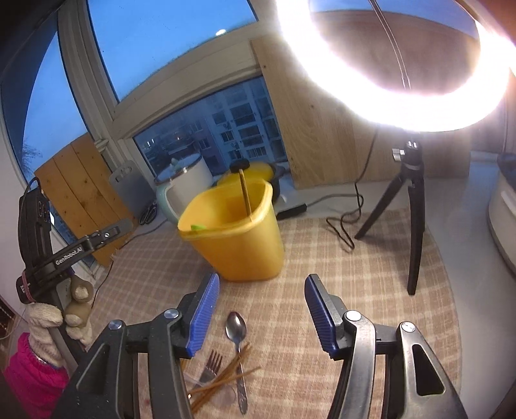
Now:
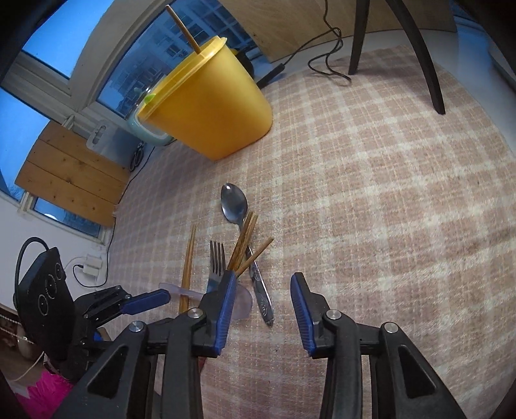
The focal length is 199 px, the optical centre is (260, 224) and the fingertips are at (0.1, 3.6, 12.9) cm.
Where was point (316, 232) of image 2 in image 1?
[289, 368]
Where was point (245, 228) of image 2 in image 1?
[242, 352]
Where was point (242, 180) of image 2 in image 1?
[245, 310]
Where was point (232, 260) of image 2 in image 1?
[227, 369]
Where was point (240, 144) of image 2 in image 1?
[252, 279]
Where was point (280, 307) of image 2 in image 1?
[253, 405]
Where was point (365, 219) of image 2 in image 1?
[322, 368]
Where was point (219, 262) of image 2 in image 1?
[215, 364]
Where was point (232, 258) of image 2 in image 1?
[227, 368]
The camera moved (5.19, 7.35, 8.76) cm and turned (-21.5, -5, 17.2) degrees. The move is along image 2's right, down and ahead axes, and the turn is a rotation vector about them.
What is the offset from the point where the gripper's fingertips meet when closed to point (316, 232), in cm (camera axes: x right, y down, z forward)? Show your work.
In image 1: (289, 368)
Lens distortion: too large to triangulate
Depth ~ 17.1 cm
Right of the camera ~ 5.0 cm
Down from the camera ~ 0.8 cm
Offset = (right, down, depth) - fingertips = (5.0, 0.8, 17.1) - (0.1, 3.6, 12.9) = (4.9, -2.8, 4.2) cm
Is that point where the fingertips would close? no
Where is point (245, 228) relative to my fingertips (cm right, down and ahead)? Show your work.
In image 1: (242, 352)
Lens distortion: large, but it mostly cancels out here
Without the rotation = (242, 352) rotated by (21.5, 5, -17.2) degrees = (284, 262)
Disparity in x = 284 - 245 = 39 px
Pixels from centre = 284 - 260 = 24 px
Depth = (focal length * move right - pixels from centre * move ahead) / disparity = (199 * 5.19 - 24 * 8.76) / 39 = (1032.81 - 210.24) / 39 = 822.57 / 39 = 21.1 cm
Right of the camera = (x - centre x) * depth / focal length = (245 - 260) * 21.1 / 199 = -1.6 cm
Down from the camera = (y - centre y) * depth / focal length = (228 - 224) * 21.1 / 199 = 0.4 cm
Offset = (right, down, depth) - fingertips = (-1.6, 0.4, 21.1) - (0.1, 3.6, 12.9) = (-1.7, -3.2, 8.2) cm
Is that point where the fingertips would close? no
